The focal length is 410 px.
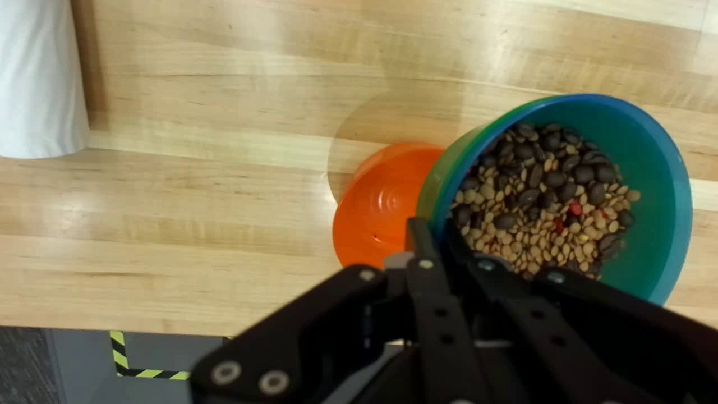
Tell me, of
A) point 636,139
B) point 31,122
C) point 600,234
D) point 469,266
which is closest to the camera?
point 469,266

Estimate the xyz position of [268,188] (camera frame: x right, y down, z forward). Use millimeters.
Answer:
(-68, -10, 308)

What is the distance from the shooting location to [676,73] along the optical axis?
0.291m

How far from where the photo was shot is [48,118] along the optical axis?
0.232 meters

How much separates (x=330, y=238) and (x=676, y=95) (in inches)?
10.92

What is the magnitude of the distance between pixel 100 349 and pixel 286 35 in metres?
1.690

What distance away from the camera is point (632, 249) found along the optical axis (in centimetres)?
19.6

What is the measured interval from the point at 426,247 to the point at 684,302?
0.397 meters

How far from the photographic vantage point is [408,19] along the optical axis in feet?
0.858

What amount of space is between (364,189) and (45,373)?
6.107 feet

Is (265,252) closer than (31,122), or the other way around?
(31,122)

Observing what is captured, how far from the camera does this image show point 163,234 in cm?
31.8

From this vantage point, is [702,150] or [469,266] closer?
[469,266]

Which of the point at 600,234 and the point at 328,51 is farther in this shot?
the point at 328,51

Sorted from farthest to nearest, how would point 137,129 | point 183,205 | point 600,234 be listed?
point 183,205 → point 137,129 → point 600,234

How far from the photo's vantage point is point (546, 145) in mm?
189

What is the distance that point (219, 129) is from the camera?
0.934 feet

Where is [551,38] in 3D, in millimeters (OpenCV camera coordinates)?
(128, -109, 273)

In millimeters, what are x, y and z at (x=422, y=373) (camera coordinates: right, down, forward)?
(12, 31, 75)

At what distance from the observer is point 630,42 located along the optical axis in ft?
0.914

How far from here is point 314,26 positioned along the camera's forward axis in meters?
0.259

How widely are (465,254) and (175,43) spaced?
0.225 meters

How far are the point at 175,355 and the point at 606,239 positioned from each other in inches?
67.06
